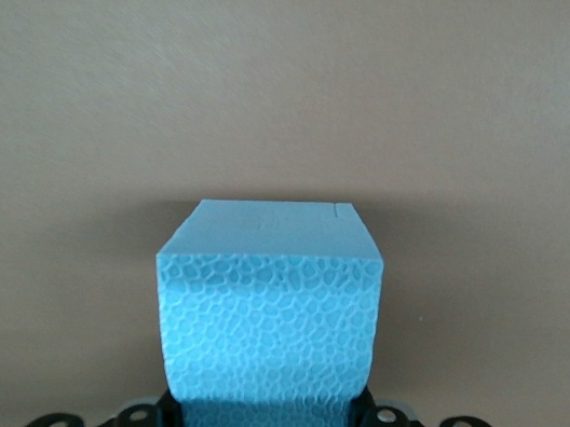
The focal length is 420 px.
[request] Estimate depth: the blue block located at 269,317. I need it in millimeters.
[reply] around 123 mm
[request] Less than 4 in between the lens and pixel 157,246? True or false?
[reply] false
